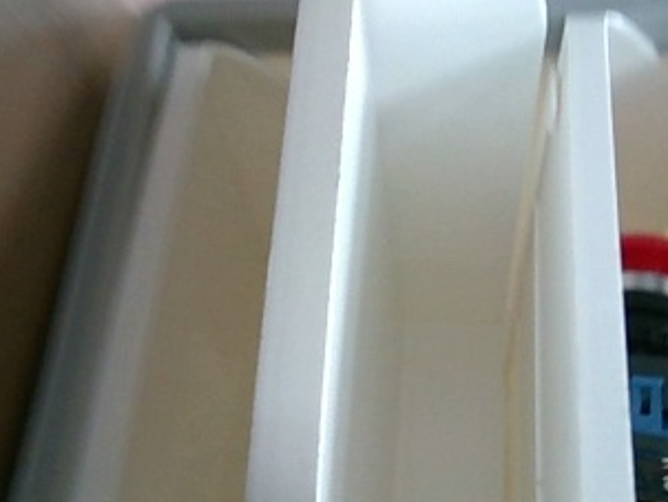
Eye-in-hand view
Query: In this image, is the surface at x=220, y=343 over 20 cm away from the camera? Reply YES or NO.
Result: YES
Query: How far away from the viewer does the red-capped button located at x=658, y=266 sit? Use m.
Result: Estimated at 0.244 m.
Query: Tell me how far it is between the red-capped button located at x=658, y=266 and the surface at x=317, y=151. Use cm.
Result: Close to 12.9 cm.
